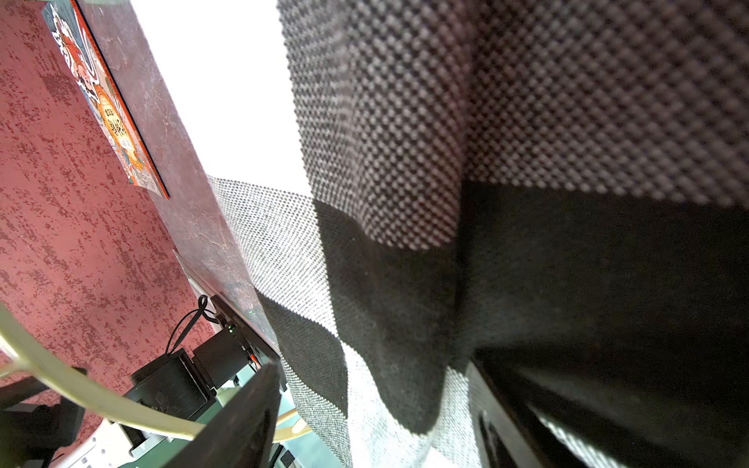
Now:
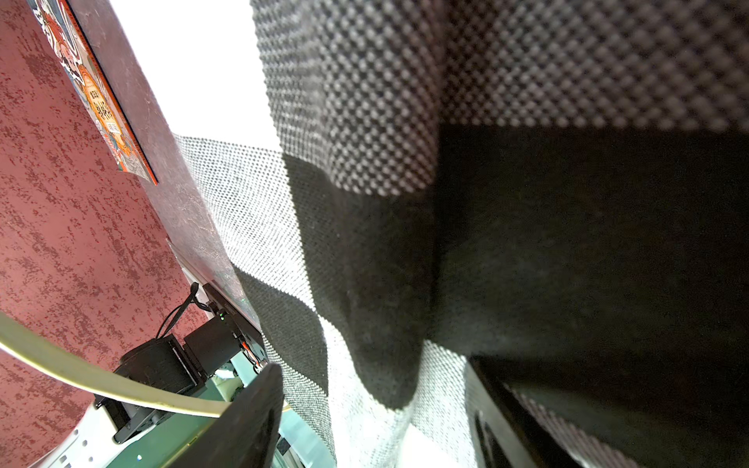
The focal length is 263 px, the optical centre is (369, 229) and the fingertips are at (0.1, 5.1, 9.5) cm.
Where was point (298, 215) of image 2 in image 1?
[325, 251]
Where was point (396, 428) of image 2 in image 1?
[419, 452]
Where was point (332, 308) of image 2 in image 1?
[355, 335]
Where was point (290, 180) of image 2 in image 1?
[318, 222]
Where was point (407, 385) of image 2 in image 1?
[431, 411]
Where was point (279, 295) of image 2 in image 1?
[301, 321]
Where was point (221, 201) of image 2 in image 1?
[250, 235]
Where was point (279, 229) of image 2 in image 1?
[305, 262]
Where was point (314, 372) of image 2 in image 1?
[333, 394]
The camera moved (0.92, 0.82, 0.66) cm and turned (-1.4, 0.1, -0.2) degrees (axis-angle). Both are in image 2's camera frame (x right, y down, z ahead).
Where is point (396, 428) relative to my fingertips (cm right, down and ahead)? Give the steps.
Match in image 1: (419, 452)
Lens distortion: small
With the camera's turn undone = (419, 452) rotated by (1.4, -0.1, 0.2) degrees = (417, 441)
Disparity in x = 417 - 396 = 21 px
Pixels from centre = 417 - 369 = 48 px
Depth = (focal length * move right - pixels from centre * move ahead) / disparity = (263 * 0.92 - 48 * 0.66) / 21 = (241.96 - 31.68) / 21 = 210.28 / 21 = 10.0 cm
Right of the camera ~ 1.0 cm
Down from the camera ~ 7.1 cm
Offset = (right, down, depth) - fingertips = (1.0, 7.1, 10.0) - (0.1, 5.1, 9.5) = (0.9, 2.0, 0.5) cm
Would the fingertips close on that exact spot? no
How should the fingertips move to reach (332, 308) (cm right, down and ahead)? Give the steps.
Match in image 1: (355, 335)
Lens distortion: small
With the camera's turn undone = (355, 335) rotated by (1.4, -0.1, 0.2) degrees = (354, 328)
Disparity in x = 354 - 332 = 22 px
Pixels from centre = 354 - 369 = -15 px
Depth = (focal length * move right - pixels from centre * move ahead) / disparity = (263 * 0.92 - (-15) * 0.66) / 22 = (241.96 - (-9.9)) / 22 = 251.86 / 22 = 11.4 cm
Right of the camera ~ -1.7 cm
Down from the camera ~ 3.2 cm
Offset = (right, down, depth) - fingertips = (-1.7, 3.2, 11.4) - (0.1, 5.1, 9.5) = (-1.8, -1.9, 1.9) cm
Would the fingertips close on that exact spot? no
